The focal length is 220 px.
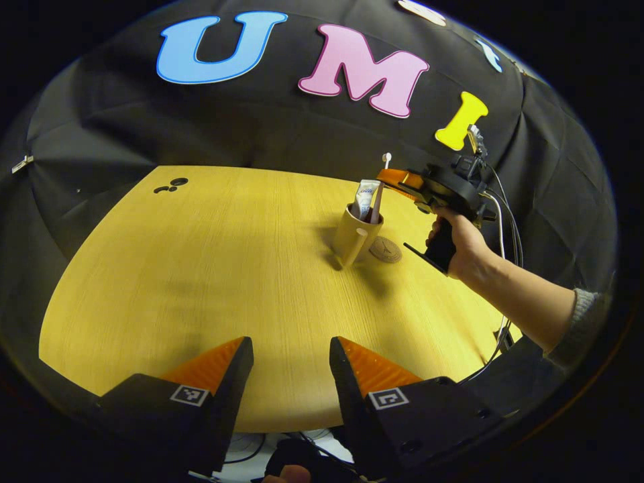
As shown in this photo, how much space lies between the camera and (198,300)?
0.906 feet

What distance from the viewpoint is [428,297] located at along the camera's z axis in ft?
1.358

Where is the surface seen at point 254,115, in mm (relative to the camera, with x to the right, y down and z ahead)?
(-174, -404, 485)

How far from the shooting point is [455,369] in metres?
0.281

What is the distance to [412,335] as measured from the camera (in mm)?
329

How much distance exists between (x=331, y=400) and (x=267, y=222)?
411 mm

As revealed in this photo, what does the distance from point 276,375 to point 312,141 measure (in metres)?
0.664

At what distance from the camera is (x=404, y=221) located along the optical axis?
2.118ft

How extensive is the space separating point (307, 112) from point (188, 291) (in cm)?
58.2

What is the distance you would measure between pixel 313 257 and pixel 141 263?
332 mm

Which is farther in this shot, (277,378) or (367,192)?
(367,192)

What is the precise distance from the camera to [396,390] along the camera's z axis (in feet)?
0.230

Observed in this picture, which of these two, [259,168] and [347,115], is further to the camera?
[259,168]

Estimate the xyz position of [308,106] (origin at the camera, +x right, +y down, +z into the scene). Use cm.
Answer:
(-2.4, -42.8, 49.2)

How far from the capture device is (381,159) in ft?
2.258

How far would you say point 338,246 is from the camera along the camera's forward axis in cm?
43.9

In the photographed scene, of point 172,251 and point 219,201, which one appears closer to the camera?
point 172,251

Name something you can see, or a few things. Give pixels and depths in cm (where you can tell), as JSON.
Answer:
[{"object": "round brown coaster", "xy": [386, 251], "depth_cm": 49.0}, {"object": "beige cup", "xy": [355, 236], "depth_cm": 36.2}, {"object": "white toothbrush", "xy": [386, 159]}, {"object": "grey sleeve", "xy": [582, 315]}, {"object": "toothpaste tube", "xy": [365, 196], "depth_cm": 38.5}, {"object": "yellow wooden table", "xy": [202, 269], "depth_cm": 32.2}]
